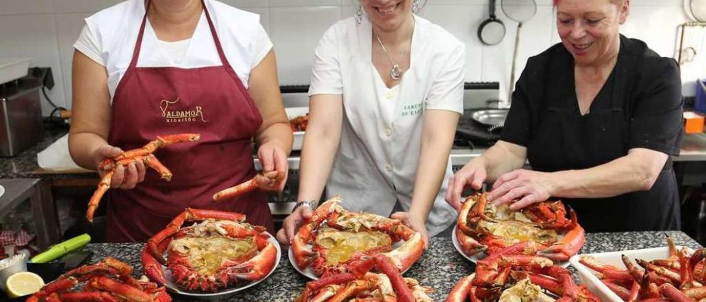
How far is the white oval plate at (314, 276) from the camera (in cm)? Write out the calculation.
Edge pixels: (289, 247), (404, 243)
Real size across the line of sight ~ 29.8 cm
Apparent size = sqrt((404 - 289)**2 + (247 - 243)**2) = 115 px
Focal length ~ 610 px
Distance from the camera = focal length * real size / apparent size = 610 * 29.8 / 115 = 158.1 cm
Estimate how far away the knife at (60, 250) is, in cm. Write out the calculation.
Edge pixels: (30, 262), (90, 235)
Real size across the line of sight ~ 18.1 cm
Apparent size = sqrt((90 - 30)**2 + (262 - 235)**2) = 66 px
Distance from the camera = focal length * real size / apparent size = 610 * 18.1 / 66 = 167.3 cm
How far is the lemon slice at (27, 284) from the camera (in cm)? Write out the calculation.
Edge pixels: (6, 290), (44, 283)
Real size across the line of sight ~ 9.4 cm
Apparent size = sqrt((44 - 6)**2 + (290 - 283)**2) = 39 px
Distance from the camera = focal length * real size / apparent size = 610 * 9.4 / 39 = 147.0 cm
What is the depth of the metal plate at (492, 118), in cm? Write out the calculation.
Edge pixels: (471, 117), (506, 117)
Real size across the line of sight ~ 19.9 cm
Apparent size = 506 - 471 = 35 px
Distance from the camera = focal length * real size / apparent size = 610 * 19.9 / 35 = 346.8 cm
